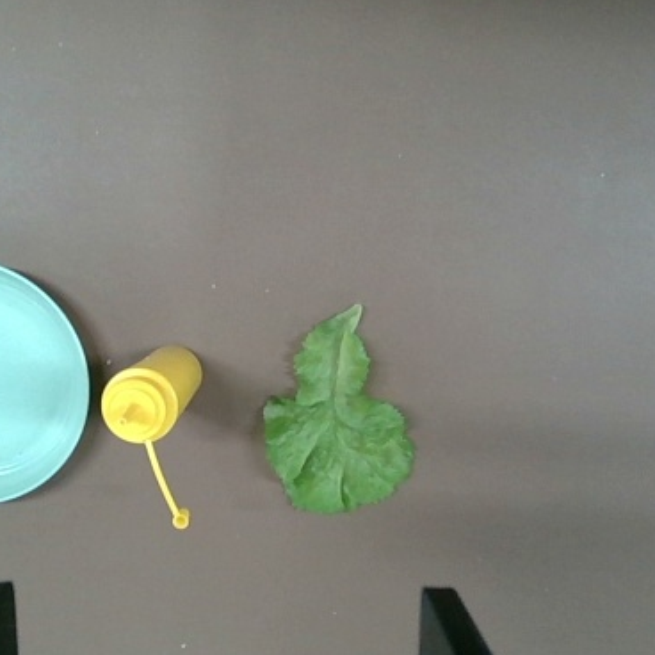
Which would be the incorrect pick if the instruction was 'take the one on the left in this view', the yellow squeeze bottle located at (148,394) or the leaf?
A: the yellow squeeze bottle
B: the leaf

B

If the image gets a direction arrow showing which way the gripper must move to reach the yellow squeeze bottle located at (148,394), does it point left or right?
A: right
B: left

B

